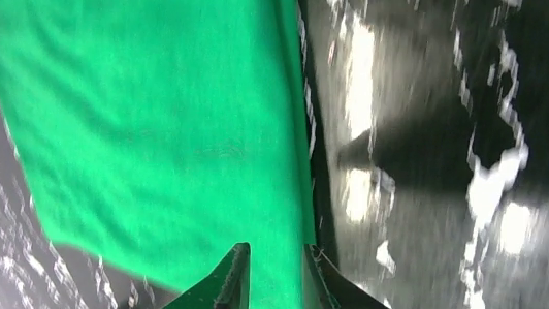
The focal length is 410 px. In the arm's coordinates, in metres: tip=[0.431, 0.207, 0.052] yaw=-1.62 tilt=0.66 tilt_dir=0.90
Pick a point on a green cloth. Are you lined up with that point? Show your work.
Green cloth: at (143, 64)
Where the gripper would land if it went straight down: (324, 205)
Error right in the picture ~ -0.085 m
Error up in the picture ~ 0.055 m
Picture right, in the arm's axes = (cos(yaw), sin(yaw)) = (cos(-1.62), sin(-1.62)) = (-0.049, -0.999)
Picture up, in the arm's axes = (-sin(yaw), cos(yaw)) = (0.999, -0.049)
Move = error right * picture right + error up * picture up = -0.085 * (-0.049, -0.999) + 0.055 * (0.999, -0.049) = (0.059, 0.082) m
Goal = tip + move = (0.431, 0.207) + (0.059, 0.082) = (0.490, 0.289) m
Distance to move = sqrt(0.059**2 + 0.082**2) = 0.101 m
Lined up (within 0.02 m)? 0.101 >= 0.02, so no
